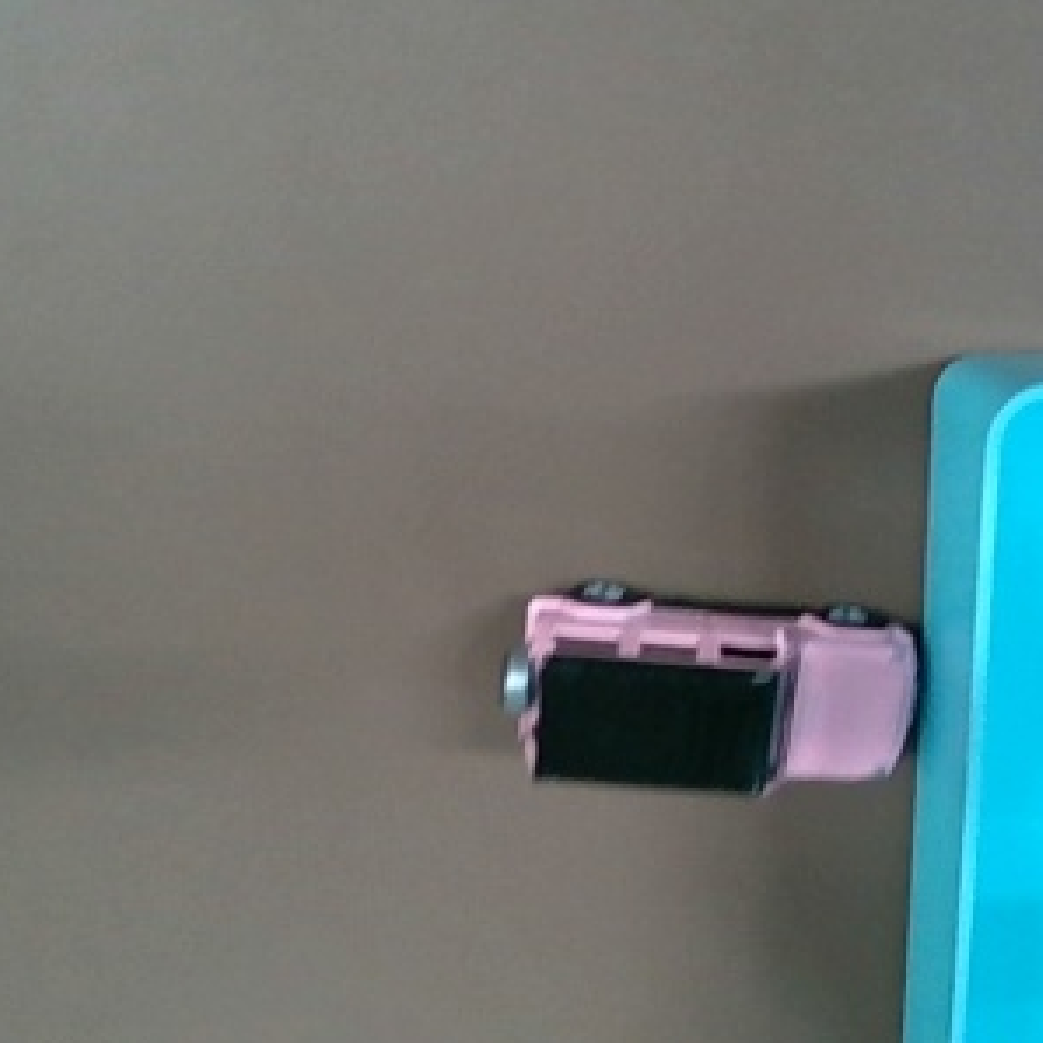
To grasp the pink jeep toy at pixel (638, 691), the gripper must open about 5.5cm.
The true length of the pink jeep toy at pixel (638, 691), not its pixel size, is 13.0cm.
